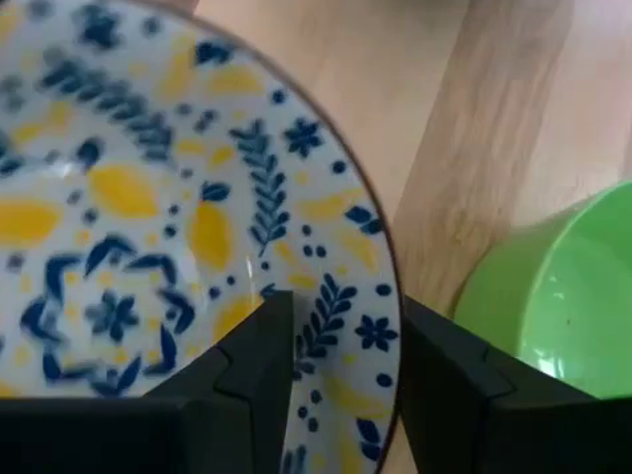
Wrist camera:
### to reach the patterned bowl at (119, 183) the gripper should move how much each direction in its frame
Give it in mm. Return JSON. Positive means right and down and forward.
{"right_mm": -60, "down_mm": -30, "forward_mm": 18}

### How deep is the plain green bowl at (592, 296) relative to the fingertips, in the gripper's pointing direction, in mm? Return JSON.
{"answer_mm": 59}

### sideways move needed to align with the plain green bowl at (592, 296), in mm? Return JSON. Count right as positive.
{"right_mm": 108}

